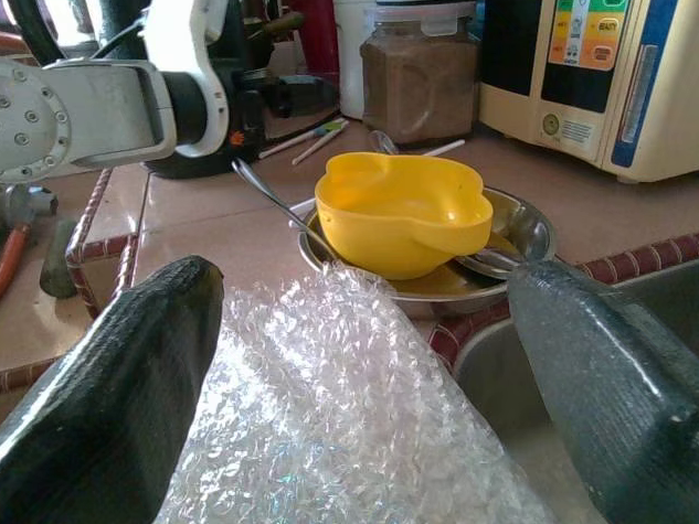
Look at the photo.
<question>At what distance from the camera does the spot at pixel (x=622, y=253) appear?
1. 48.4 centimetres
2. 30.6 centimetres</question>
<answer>2</answer>
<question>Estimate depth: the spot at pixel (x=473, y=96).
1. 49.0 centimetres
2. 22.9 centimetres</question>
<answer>1</answer>
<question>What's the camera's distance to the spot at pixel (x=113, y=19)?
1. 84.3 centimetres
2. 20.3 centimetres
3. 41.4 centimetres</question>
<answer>3</answer>
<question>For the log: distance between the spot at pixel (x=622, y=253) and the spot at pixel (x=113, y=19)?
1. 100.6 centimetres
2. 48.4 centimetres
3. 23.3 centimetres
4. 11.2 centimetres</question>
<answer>2</answer>
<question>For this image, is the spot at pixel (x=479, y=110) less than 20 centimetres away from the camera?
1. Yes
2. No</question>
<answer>2</answer>
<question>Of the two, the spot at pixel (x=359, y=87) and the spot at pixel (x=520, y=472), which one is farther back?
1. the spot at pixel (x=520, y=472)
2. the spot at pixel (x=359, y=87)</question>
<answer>2</answer>
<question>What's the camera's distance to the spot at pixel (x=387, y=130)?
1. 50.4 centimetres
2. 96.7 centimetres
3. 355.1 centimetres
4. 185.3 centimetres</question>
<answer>1</answer>
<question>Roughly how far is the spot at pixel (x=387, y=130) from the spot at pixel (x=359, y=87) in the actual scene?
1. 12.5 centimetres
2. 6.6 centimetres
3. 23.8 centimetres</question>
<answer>1</answer>
